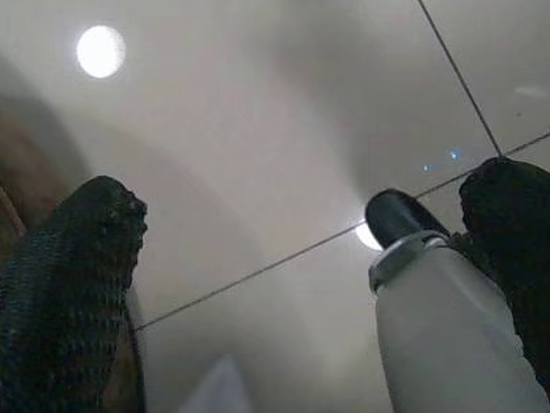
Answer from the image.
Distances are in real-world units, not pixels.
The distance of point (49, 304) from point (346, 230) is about 59.0 cm.
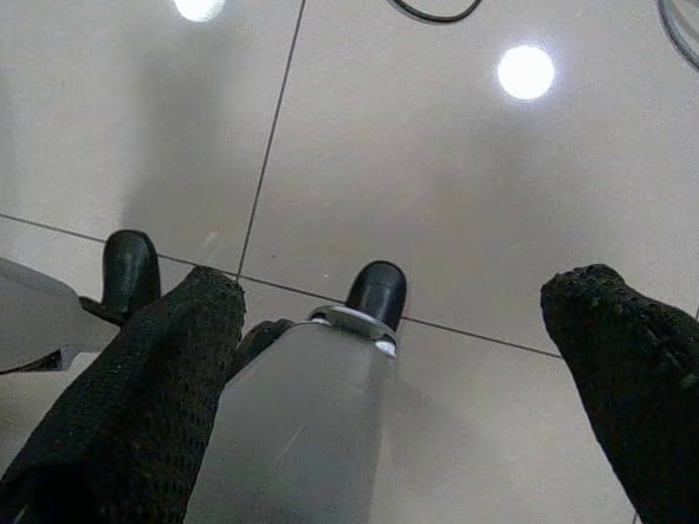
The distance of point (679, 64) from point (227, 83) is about 54.5 cm.
